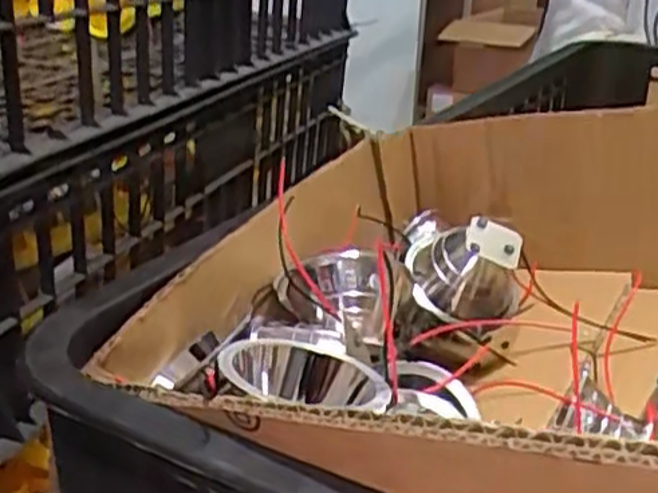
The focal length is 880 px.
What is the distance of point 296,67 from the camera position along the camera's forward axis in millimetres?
674

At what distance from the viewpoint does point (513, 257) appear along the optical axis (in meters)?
0.316

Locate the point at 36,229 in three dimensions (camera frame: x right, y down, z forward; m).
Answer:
(-0.144, -0.008, 0.431)

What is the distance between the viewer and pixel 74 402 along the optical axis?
0.733 ft

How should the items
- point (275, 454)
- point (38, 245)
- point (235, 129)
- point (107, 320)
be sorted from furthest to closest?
point (235, 129)
point (38, 245)
point (107, 320)
point (275, 454)

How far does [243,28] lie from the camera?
1.896 ft

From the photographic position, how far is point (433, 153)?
0.420 meters

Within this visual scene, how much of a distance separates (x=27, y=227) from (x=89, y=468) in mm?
211

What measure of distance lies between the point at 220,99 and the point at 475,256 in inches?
11.97

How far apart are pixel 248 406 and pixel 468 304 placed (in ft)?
0.452

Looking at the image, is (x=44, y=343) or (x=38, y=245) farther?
(x=38, y=245)

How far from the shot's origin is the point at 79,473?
0.252 metres

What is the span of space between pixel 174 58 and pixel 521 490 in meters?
0.417

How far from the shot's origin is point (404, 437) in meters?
0.180

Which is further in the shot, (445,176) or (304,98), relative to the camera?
(304,98)

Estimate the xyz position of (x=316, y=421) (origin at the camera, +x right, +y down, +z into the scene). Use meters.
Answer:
(-0.003, 0.038, 0.193)

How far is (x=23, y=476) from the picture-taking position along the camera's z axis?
0.457 metres

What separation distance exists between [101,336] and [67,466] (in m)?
0.039

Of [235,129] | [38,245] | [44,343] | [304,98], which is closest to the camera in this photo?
[44,343]

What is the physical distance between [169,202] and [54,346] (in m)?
0.303

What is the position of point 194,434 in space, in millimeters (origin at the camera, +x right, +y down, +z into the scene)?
(-33, 46, 214)

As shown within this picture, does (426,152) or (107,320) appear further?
(426,152)

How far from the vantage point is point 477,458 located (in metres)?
0.171
